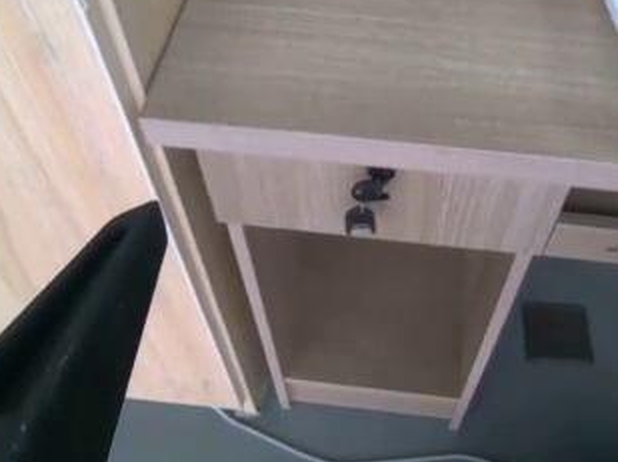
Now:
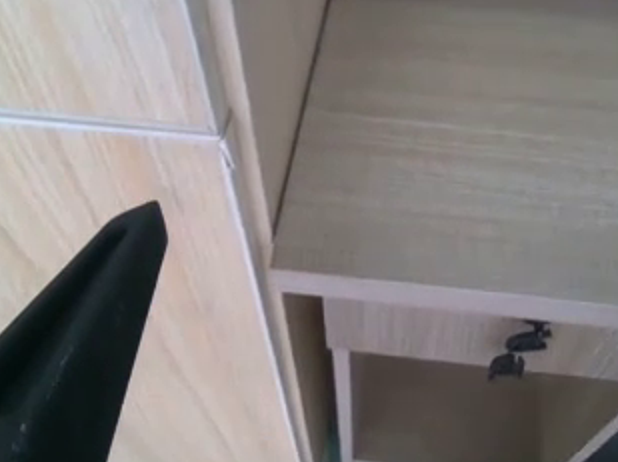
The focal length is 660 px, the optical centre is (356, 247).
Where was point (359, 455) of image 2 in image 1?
[289, 371]
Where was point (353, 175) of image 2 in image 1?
[221, 48]
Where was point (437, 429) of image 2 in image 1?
[364, 350]
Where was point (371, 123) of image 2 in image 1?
[243, 9]
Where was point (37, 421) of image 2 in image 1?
on the gripper
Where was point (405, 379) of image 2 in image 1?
[336, 305]
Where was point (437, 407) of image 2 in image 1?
[365, 330]
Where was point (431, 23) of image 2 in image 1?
out of view
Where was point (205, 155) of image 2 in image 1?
out of view
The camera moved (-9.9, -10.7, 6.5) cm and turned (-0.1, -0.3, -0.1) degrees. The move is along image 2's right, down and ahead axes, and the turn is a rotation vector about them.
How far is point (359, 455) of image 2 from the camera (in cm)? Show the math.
Same point in image 1: (289, 371)
Lens distortion: small
Corrected for the turn = (289, 371) rotated by (0.1, 0.3, 0.1) degrees = (292, 370)
Parallax in y = 370 - 455 = -85 px
Pixels from centre = 370 - 247 = 123 px
Depth = (focal length × move down - pixels from centre × move ahead) / parallax = (660 × (-10.7) - 123 × 6.5) / (-85) = (-7062 - 799.5) / (-85) = -7861.5 / (-85) = 92.5 cm
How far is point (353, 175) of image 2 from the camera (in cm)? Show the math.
Same point in image 1: (221, 48)
Lens distortion: small
Corrected for the turn = (221, 48) rotated by (0.1, 0.3, 0.1) degrees = (225, 47)
Parallax in x = 225 - 353 = -128 px
Pixels from centre = 225 - 356 = -131 px
Depth = (focal length × move right - pixels from centre × move ahead) / parallax = (660 × (-9.9) - (-131) × 6.5) / (-128) = (-6534 - (-851.5)) / (-128) = -5682.5 / (-128) = 44.4 cm
